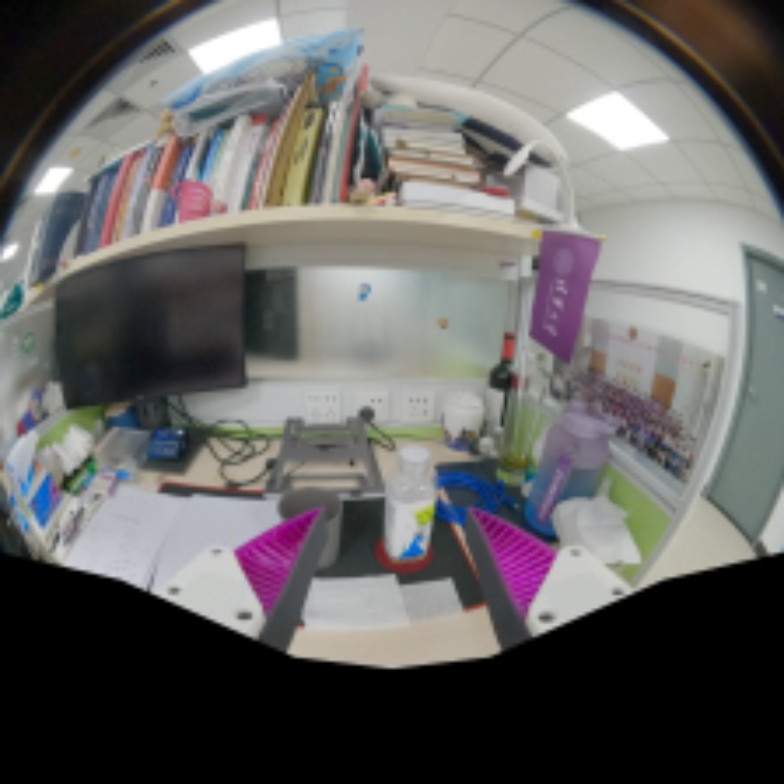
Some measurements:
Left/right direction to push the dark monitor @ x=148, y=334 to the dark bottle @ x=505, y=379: right.
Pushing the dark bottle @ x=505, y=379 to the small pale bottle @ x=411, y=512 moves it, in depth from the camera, closer
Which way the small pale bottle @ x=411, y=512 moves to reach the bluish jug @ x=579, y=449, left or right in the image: right.
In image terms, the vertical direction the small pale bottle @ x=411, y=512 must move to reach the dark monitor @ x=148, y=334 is up.
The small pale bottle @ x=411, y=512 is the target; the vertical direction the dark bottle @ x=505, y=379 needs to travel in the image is down.
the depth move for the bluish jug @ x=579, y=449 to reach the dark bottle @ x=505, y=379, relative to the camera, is farther
